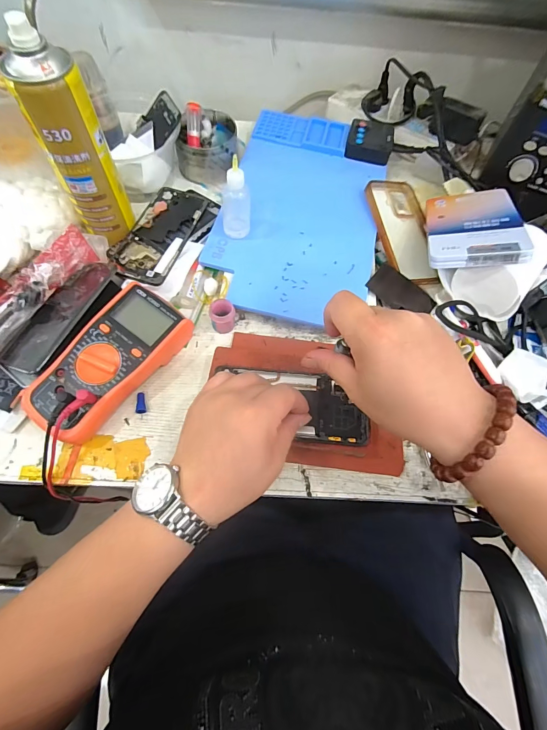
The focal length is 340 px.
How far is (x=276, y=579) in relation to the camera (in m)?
0.46

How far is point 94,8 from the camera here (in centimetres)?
58.3

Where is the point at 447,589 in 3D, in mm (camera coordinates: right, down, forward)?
(242, 311, 478)

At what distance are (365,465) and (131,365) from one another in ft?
0.89

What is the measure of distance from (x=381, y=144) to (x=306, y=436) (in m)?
0.48

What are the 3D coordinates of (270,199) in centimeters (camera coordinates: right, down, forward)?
(-0.5, -23.8, 49.4)

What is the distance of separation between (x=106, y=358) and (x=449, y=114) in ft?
1.98

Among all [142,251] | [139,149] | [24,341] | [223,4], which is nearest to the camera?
[24,341]

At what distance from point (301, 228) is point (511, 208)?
27.0cm

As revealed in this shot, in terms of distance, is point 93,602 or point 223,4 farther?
point 223,4

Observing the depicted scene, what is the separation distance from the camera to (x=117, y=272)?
1.417 feet

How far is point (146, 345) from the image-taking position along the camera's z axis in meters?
0.37

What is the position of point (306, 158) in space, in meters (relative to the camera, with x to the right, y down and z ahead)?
(0.051, -0.320, 0.534)

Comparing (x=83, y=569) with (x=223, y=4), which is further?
(x=223, y=4)

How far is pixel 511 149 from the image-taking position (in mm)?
476

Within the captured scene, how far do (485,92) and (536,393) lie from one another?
623 millimetres

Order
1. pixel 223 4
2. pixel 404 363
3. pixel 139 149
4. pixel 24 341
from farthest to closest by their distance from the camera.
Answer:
pixel 223 4
pixel 139 149
pixel 24 341
pixel 404 363

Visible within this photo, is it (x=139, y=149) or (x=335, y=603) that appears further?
(x=139, y=149)

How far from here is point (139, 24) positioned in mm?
591

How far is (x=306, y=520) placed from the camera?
488mm

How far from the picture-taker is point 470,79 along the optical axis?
64.3 cm

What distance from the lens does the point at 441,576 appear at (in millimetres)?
475

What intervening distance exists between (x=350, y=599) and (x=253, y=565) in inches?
5.17
